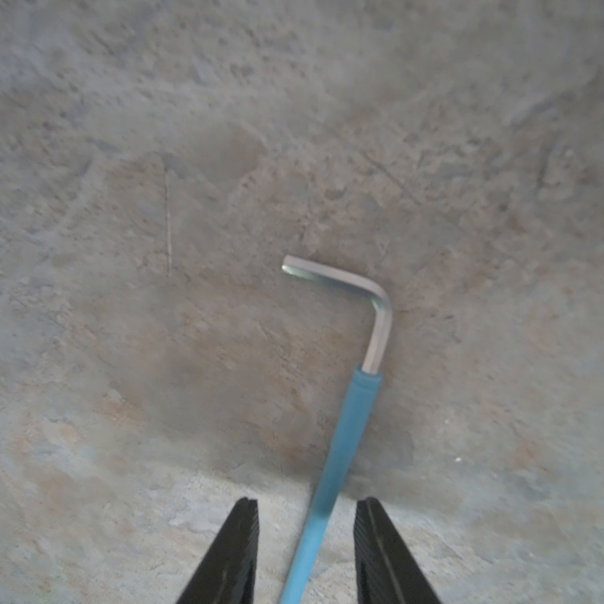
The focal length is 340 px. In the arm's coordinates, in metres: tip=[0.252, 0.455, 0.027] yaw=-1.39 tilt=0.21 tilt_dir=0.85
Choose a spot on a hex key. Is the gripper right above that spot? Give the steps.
Hex key: at (339, 444)
Spot straight below the gripper: (313, 492)
Error right in the picture: about 0.007 m
Error up in the picture: about 0.018 m
Picture right, in the arm's axes = (cos(yaw), sin(yaw)) = (cos(-1.39), sin(-1.39)) = (0.180, -0.984)
Picture up, in the arm's axes = (-sin(yaw), cos(yaw)) = (0.984, 0.180)
Move = error right * picture right + error up * picture up = 0.007 * (0.180, -0.984) + 0.018 * (0.984, 0.180) = (0.019, -0.004) m
Target = tip + move = (0.252, 0.455) + (0.019, -0.004) = (0.271, 0.451) m
Length of the move = sqrt(0.019^2 + (-0.004)^2) = 0.019 m
Lined up (within 0.02 m)? 0.019 < 0.02, so yes
